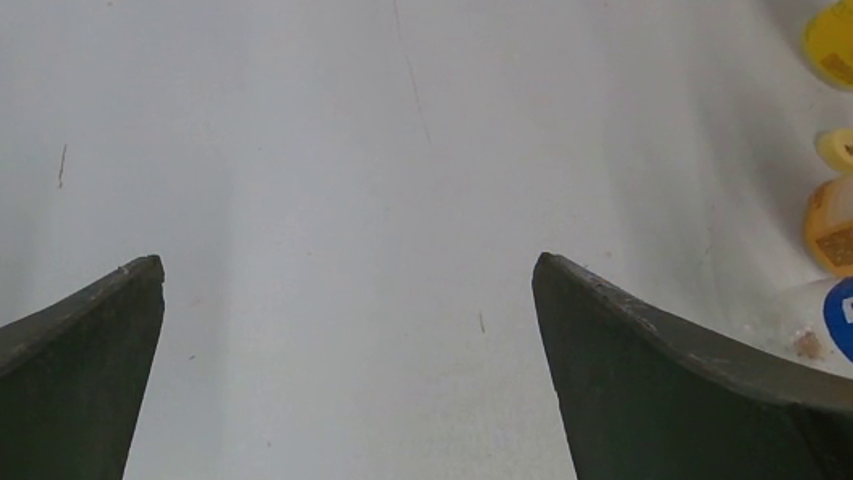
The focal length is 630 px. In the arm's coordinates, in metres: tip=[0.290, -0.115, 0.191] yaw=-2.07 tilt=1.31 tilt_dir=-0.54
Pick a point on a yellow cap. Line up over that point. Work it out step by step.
Yellow cap: pixel (840, 146)
Where the gripper would land: (289, 386)
Error right in the image ≈ 0.363 m
Error up in the image ≈ 0.161 m
Image right, in the arm's axes = (cos(yaw), sin(yaw)) = (cos(-2.07), sin(-2.07)) = (-0.479, -0.878)
Image up, in the arm's axes = (-sin(yaw), cos(yaw)) = (0.878, -0.479)
Move = error right × image right + error up × image up = 0.363 × (-0.479, -0.878) + 0.161 × (0.878, -0.479) = (-0.033, -0.396) m
Target = tip + move = (0.290, -0.115) + (-0.033, -0.396) = (0.257, -0.511) m
Length of the move = √((-0.033)² + (-0.396)²) = 0.397 m
Already lined up (within 0.02 m)? 0.397 ≥ 0.02, so no
